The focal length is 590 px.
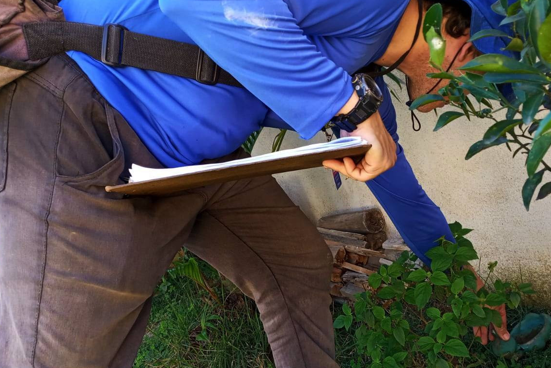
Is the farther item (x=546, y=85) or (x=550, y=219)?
(x=550, y=219)

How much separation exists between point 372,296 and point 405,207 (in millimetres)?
450

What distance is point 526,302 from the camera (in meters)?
2.32

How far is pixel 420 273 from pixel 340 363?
86 cm

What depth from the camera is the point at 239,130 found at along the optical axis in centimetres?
149

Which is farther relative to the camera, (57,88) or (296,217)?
(296,217)

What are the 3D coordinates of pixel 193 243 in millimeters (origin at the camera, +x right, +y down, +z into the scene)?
(-258, 187, 1911)

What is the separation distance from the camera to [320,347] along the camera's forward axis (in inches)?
80.1

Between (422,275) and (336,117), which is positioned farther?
(422,275)

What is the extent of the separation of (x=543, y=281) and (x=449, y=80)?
119cm

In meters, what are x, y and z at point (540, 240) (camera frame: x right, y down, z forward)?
(0.99, 0.21, 2.17)

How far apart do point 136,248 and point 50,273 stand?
0.65 ft

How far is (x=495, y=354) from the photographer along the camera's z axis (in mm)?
2009

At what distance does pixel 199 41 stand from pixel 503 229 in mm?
1577

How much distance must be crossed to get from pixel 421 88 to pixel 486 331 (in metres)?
0.90

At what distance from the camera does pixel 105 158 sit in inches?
53.0

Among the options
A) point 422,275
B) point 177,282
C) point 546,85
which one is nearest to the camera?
point 546,85

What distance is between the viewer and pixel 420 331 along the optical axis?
92.0 inches

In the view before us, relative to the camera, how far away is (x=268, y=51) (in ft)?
3.90

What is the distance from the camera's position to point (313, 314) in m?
2.00

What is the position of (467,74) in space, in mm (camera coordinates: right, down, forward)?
(344, -195, 1035)

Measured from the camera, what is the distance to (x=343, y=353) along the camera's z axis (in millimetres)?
2517

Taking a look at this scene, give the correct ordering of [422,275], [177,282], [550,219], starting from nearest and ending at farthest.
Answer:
[422,275], [550,219], [177,282]
